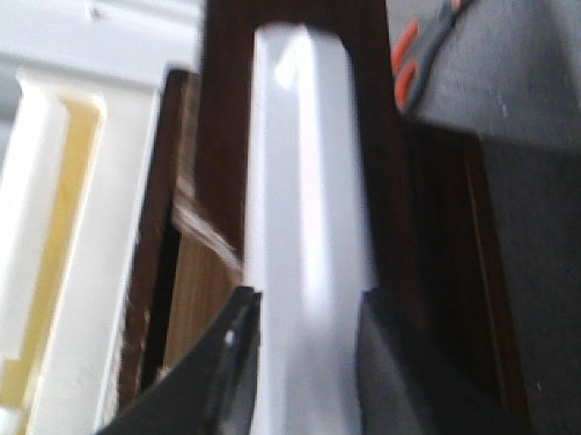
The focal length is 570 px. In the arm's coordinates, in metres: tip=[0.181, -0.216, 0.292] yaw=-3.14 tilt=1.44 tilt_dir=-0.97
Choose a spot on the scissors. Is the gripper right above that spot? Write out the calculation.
Scissors: at (417, 49)
Where the gripper would land: (306, 330)
Error right in the image ≈ -0.198 m, after correcting for the viewing angle (in raw pixels, the point is right of the landing spot)
Error up in the image ≈ 0.321 m
Image right, in the arm's axes = (cos(yaw), sin(yaw)) = (cos(-3.14), sin(-3.14)) = (-1.000, -0.002)
Image up, in the arm's axes = (-sin(yaw), cos(yaw)) = (0.002, -1.000)
Move = error right × image right + error up × image up = -0.198 × (-1.000, -0.002) + 0.321 × (0.002, -1.000) = (0.199, -0.321) m
New position = tip + move = (0.181, -0.216) + (0.199, -0.321) = (0.380, -0.537) m
Distance to move = √(0.199² + (-0.321)²) = 0.378 m
Lined up (within 0.02 m)? 0.378 ≥ 0.02, so no
